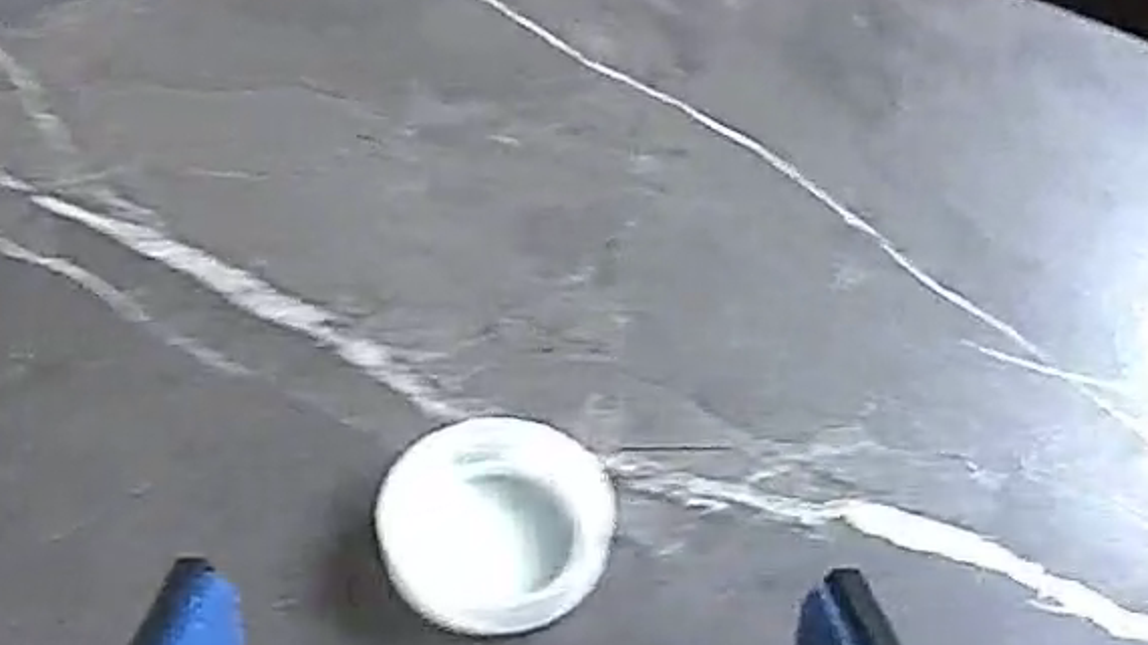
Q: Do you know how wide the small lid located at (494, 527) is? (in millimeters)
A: The small lid located at (494, 527) is roughly 34 mm across.
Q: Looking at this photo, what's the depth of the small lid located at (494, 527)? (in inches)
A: The z-distance from the camera to the small lid located at (494, 527) is 6.7 in.
